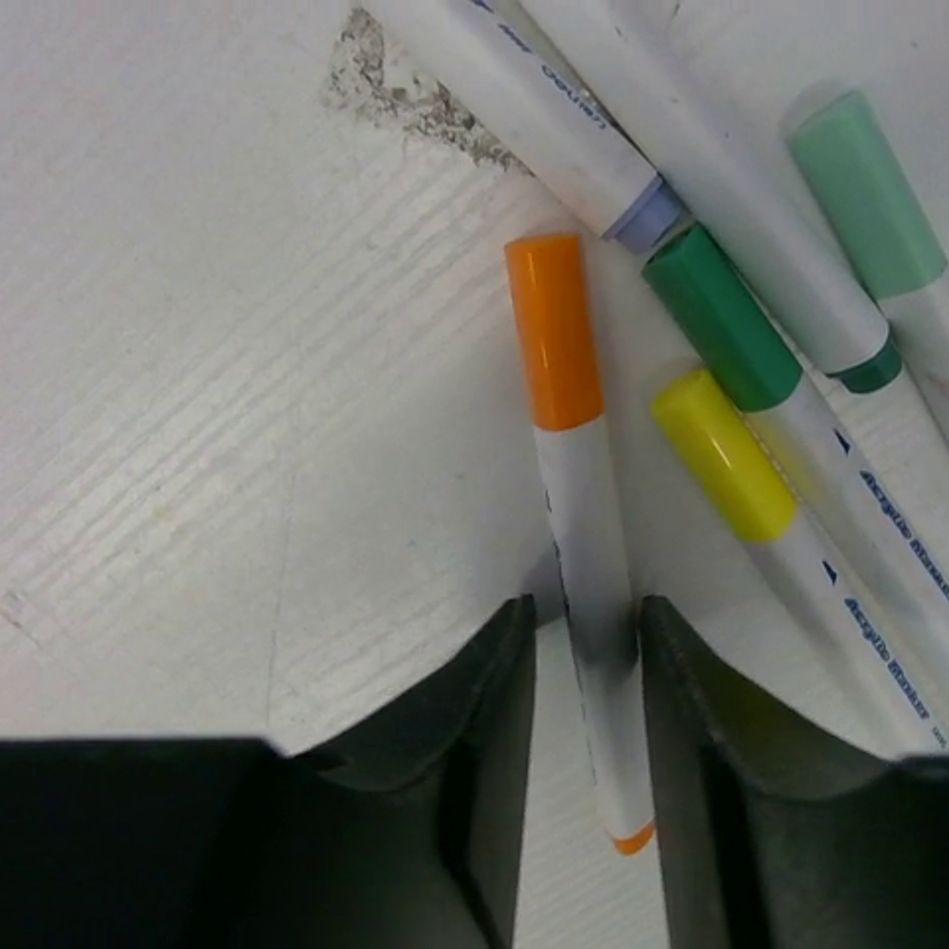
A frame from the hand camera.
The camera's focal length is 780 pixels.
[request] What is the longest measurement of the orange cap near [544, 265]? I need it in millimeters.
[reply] 30
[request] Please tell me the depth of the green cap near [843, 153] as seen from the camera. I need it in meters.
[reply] 0.12
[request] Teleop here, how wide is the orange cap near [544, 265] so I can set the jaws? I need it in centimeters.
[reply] 1
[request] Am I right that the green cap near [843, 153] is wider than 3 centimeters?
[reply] No
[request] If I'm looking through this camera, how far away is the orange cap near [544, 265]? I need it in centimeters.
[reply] 12
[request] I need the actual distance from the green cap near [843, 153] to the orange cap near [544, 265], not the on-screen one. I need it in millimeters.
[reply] 48
